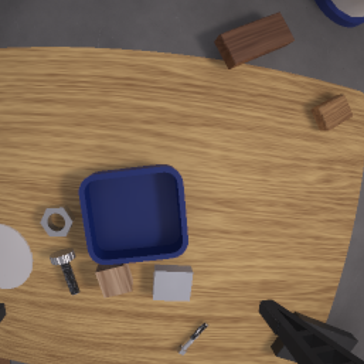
### The tray at (134, 214) from point (152, 277), distance? (Unit: centimeters)
8.0

### Tell me how far into the scene point (99, 136) sits, measured from the camera. (Unit: centimeters)
33.7

### What's the distance to point (131, 23) from the camera position? (Unit: centimeters)
32.5

### In the actual world, the bolt at (68, 271) is how far from the block at (115, 279)? (Unit: centimeters)
5.5

### From where this photo was taken, how far away is the tray at (134, 214)? (Unit: centimeters)
34.9

### Give me the depth of the coaster at (2, 255). (Unit: centimeters)
33.6

